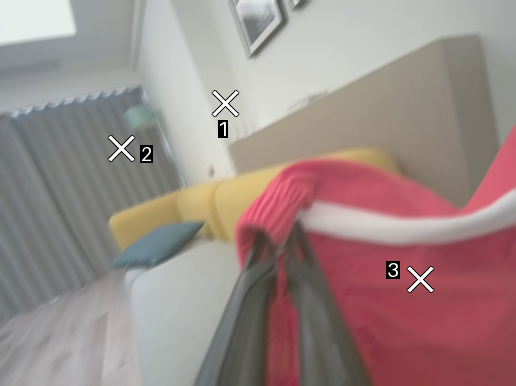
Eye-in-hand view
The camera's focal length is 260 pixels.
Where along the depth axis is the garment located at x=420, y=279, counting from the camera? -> The depth is 0.10 m.
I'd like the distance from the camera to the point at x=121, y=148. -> Roughly 3.48 m from the viewpoint.
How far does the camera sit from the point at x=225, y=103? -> The depth is 1.98 m.
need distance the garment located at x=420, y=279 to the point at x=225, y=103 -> Straight line: 2.03 m.
